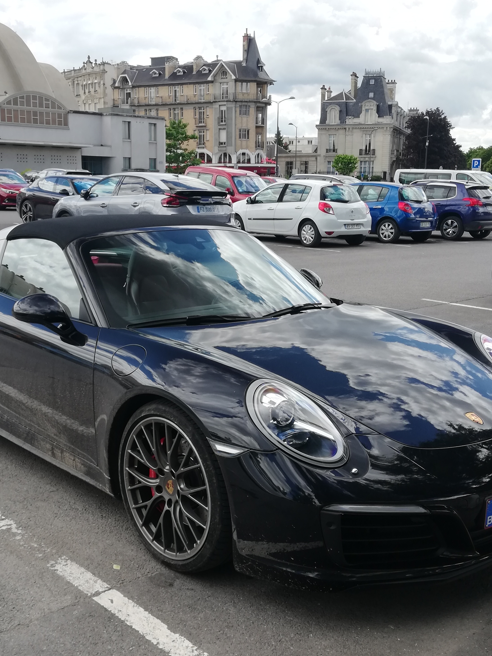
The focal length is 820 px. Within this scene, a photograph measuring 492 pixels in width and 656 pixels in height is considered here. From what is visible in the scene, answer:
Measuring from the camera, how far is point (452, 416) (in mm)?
3279

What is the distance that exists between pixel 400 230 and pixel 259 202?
4224mm

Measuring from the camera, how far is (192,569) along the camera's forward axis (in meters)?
3.28

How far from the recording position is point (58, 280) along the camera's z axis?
4.18 metres

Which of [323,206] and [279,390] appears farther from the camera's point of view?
[323,206]

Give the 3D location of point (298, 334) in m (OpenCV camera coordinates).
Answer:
(0.24, 0.03, 3.83)

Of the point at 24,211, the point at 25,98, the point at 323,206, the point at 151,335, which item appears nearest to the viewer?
the point at 151,335

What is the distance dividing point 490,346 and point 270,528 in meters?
1.88

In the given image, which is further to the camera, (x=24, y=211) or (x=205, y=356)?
(x=24, y=211)

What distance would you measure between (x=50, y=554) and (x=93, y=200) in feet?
49.5

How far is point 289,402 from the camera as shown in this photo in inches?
124

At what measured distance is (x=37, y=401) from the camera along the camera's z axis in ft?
13.3

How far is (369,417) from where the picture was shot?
10.4ft

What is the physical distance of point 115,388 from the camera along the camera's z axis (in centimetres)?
354

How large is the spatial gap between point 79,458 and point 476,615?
1.86 meters

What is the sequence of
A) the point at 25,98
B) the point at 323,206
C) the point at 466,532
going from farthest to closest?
the point at 25,98 → the point at 323,206 → the point at 466,532

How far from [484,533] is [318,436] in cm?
70

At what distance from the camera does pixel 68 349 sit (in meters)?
3.85

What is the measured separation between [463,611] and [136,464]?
1439 millimetres

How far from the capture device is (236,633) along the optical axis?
2957 millimetres

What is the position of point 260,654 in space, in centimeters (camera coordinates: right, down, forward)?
(5, 114, 284)

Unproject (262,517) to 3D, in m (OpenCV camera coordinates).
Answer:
(0.06, 0.69, 2.96)

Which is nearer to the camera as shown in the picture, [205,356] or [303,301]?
[205,356]
